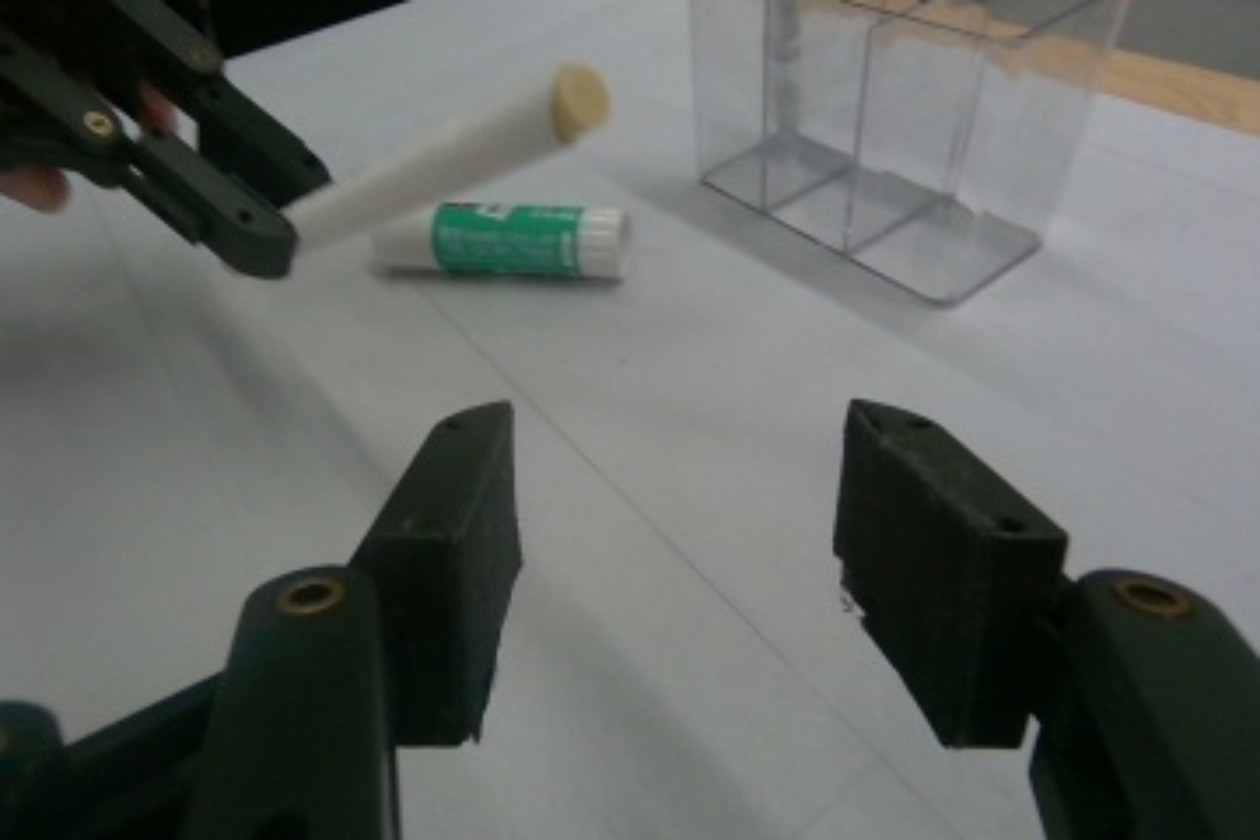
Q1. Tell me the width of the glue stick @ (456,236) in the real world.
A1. 2.4 cm, roughly.

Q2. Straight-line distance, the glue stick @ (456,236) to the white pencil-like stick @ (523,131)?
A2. It comes to 15.2 cm.

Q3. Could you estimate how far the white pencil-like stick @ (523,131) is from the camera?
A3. I'd say 13.1 cm.

